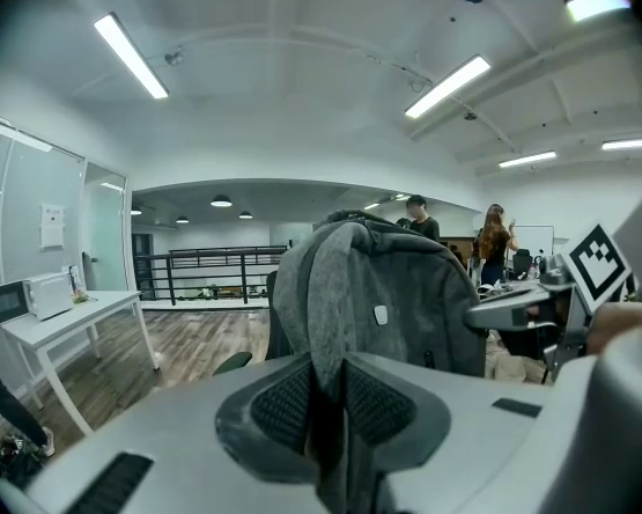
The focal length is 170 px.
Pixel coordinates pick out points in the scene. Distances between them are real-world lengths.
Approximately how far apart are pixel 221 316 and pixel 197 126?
3.554 meters

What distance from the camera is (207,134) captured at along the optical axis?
2577 millimetres

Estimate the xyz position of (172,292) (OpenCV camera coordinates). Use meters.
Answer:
(-2.857, 0.649, 2.761)

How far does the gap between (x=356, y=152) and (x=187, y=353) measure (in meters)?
4.233

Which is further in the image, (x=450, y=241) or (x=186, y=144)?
(x=450, y=241)

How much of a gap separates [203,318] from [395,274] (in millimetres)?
3255

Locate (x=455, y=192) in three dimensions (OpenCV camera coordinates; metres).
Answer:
(3.567, -1.766, 3.828)

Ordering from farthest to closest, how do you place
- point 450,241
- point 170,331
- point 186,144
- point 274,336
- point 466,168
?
point 450,241, point 466,168, point 186,144, point 170,331, point 274,336

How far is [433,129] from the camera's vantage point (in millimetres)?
2791

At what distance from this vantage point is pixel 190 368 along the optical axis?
4.381ft

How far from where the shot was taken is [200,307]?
9.336 feet

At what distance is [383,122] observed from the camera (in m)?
3.182

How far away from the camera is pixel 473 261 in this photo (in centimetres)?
381.9

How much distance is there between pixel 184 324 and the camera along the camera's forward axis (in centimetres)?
222.0

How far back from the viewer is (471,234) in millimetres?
4454

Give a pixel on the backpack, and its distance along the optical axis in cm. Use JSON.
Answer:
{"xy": [403, 313], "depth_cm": 18.2}

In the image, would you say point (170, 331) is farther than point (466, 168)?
No

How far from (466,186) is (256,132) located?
215.51 inches
